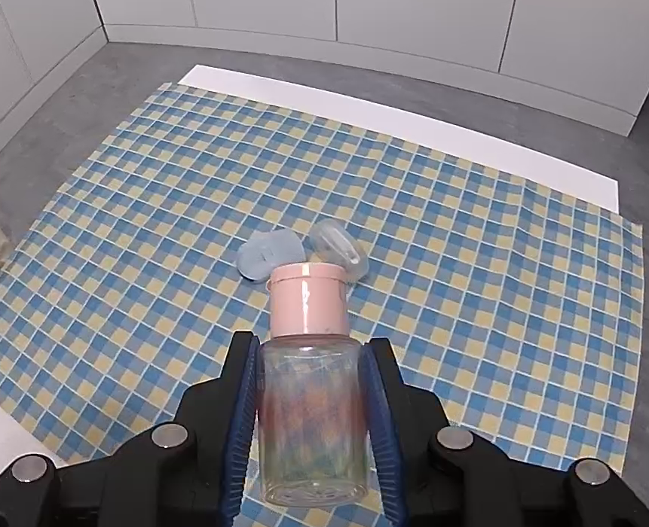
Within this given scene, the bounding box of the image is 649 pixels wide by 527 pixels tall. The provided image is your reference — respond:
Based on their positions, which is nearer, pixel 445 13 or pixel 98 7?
pixel 445 13

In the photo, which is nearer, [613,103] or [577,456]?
[577,456]

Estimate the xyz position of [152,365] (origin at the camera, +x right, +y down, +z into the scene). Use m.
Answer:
(-0.140, 0.085, 0.355)

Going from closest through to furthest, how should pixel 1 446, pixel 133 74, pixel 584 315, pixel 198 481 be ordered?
1. pixel 198 481
2. pixel 1 446
3. pixel 584 315
4. pixel 133 74

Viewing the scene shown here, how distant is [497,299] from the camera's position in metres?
0.388

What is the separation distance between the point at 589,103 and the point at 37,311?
154.0 cm

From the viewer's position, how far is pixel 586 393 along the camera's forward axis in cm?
33.9

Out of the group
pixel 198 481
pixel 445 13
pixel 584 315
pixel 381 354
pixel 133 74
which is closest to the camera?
pixel 198 481

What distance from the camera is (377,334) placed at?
0.372 meters

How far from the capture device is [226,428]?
87mm

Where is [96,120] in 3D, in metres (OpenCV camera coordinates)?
(-0.742, -0.460, 1.327)

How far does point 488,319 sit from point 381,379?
30.2 cm

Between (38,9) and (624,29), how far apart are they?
1.908 metres

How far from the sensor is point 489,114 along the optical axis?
131.8cm

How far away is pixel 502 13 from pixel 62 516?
1440mm

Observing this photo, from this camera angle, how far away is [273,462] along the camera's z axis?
109 millimetres

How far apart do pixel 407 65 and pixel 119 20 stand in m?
1.146

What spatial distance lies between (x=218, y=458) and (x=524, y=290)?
36.9cm

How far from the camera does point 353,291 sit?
1.286 ft

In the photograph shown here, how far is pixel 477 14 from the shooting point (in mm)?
1173

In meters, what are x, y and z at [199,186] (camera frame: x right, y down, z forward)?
(-0.128, -0.079, 0.460)

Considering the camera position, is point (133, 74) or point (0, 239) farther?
point (133, 74)

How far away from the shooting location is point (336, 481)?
106 millimetres
